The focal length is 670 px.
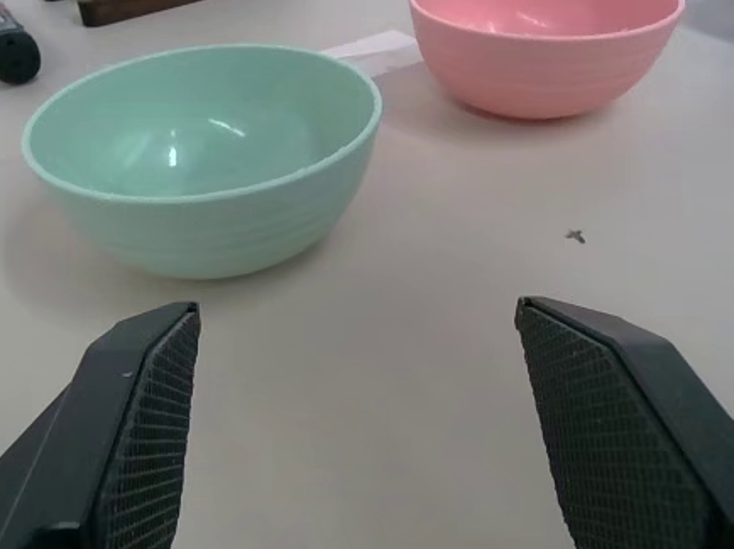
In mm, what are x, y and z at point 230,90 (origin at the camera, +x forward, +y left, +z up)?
(314, 65, 88)

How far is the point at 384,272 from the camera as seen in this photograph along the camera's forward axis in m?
0.257

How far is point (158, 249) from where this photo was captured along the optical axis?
0.224 metres

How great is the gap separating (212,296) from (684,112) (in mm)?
263

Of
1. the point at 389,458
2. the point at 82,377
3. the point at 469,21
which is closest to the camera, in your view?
the point at 82,377

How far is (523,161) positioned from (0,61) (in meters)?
0.337

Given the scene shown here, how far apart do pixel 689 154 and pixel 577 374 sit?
0.897ft

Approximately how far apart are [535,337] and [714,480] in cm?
4.1

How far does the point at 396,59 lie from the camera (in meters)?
0.427

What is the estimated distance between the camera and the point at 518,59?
316 mm

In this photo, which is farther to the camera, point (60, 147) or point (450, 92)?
point (450, 92)

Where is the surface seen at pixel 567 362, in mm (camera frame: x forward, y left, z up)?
(91, -26, -12)

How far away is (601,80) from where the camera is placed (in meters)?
0.329

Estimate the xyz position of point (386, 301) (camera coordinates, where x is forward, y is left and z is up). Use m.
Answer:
(0.244, -0.007, -0.010)

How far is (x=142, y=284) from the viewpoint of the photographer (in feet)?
0.830

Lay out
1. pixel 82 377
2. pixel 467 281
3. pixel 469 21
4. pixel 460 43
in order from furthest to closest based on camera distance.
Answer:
pixel 469 21 → pixel 460 43 → pixel 467 281 → pixel 82 377

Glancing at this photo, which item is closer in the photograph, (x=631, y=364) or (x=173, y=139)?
(x=631, y=364)

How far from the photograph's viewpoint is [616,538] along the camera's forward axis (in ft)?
0.252

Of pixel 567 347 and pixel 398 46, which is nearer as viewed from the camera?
pixel 567 347

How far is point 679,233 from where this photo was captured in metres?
0.274

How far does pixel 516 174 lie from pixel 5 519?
0.282 meters

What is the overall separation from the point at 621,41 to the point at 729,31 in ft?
0.626

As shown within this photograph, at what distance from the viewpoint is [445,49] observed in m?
0.333
